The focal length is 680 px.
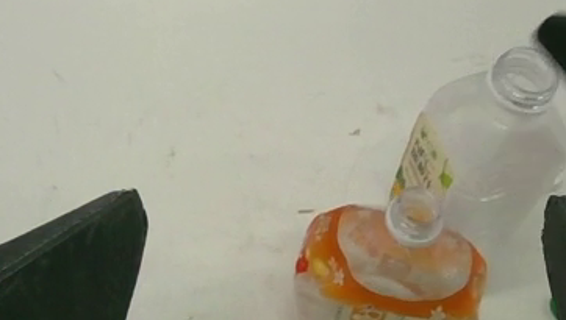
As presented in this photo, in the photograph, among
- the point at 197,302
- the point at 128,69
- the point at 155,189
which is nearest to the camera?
the point at 197,302

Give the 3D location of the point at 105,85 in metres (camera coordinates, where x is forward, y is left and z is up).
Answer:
(0.627, 0.156, 0.068)

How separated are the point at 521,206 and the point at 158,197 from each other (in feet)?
0.965

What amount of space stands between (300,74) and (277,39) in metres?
0.047

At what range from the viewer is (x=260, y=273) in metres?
0.537

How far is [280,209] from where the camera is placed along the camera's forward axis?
1.858 ft

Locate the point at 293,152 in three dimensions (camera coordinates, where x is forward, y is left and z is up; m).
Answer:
(0.596, -0.011, 0.007)

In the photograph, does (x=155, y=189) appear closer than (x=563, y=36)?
No

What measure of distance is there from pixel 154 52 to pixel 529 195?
386 mm

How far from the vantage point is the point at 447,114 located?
1.274 feet

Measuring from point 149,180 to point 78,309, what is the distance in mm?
461

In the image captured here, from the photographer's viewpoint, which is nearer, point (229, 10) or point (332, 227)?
point (332, 227)

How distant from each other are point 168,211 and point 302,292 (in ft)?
0.568

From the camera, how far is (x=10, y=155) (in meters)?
0.587

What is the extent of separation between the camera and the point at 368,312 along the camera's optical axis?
400 millimetres

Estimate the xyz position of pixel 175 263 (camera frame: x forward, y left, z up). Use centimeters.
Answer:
(54.1, 8.0, -7.9)

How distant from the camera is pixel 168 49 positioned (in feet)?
2.140

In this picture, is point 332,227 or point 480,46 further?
point 480,46

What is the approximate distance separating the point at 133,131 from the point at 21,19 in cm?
17.2

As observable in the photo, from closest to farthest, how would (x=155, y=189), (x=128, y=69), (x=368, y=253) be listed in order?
(x=368, y=253) → (x=155, y=189) → (x=128, y=69)

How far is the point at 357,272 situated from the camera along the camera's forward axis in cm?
38.5

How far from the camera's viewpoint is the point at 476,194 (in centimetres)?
39.4

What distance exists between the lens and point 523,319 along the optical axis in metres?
0.520
